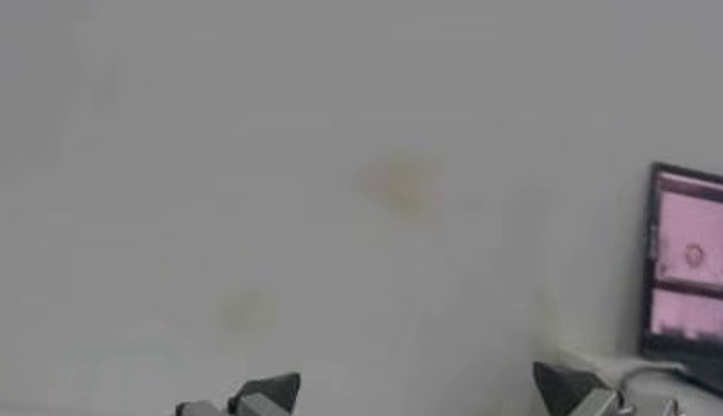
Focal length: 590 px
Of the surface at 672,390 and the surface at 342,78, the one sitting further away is the surface at 342,78.
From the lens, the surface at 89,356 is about 669 millimeters away.
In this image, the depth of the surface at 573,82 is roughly 768 millimeters.
